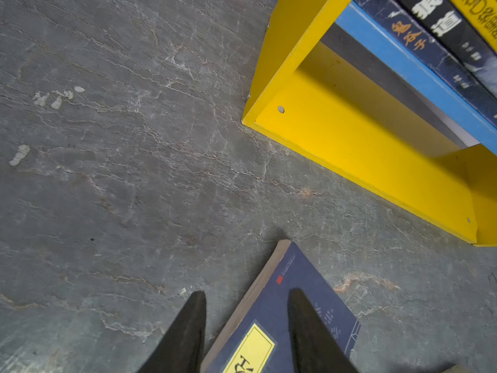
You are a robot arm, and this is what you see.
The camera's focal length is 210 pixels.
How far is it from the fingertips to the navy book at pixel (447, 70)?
202mm
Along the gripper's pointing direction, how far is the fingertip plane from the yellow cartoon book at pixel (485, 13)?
83mm
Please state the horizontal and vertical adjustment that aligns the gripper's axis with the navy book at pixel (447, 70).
149mm to the right and 88mm up
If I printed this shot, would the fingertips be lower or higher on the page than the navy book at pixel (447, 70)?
lower
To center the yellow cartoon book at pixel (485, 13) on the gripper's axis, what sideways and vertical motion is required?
138mm to the right and 115mm up
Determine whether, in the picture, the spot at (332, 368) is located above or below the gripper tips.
below
